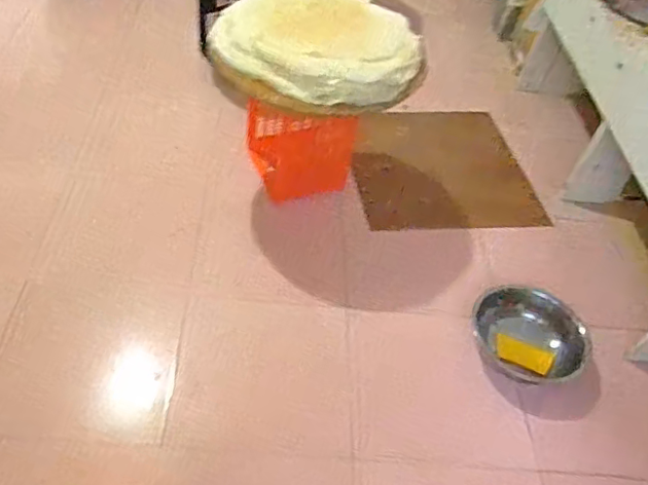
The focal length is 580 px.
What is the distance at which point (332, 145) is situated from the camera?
2.040 meters

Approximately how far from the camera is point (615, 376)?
5.614ft

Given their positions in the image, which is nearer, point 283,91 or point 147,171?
point 283,91

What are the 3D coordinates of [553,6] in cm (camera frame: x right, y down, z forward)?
(89.5, -92.0, 244.3)

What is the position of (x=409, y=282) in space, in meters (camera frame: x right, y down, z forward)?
(0.301, 0.149, 2.106)

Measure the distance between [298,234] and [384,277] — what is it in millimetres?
347

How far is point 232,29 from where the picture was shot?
1875mm

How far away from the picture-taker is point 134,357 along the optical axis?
169.8cm

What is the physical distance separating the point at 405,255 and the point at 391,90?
24.97 inches

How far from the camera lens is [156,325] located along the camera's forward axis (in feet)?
5.659

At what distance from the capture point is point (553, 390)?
5.603 feet

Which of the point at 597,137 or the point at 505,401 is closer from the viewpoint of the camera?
the point at 505,401

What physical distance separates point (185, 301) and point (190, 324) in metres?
0.099

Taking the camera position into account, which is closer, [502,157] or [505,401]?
[505,401]

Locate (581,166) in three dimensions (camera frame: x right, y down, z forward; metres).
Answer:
(0.920, -0.263, 2.195)

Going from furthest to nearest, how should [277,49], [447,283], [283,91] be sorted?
[447,283] → [277,49] → [283,91]

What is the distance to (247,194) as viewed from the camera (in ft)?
7.091

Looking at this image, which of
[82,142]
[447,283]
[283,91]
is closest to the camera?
[283,91]

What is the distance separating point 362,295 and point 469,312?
464 millimetres

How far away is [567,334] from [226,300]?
3.286 feet

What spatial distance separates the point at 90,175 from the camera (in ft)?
7.987

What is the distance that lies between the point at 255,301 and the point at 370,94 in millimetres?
691

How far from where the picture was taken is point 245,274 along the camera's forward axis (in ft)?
5.860
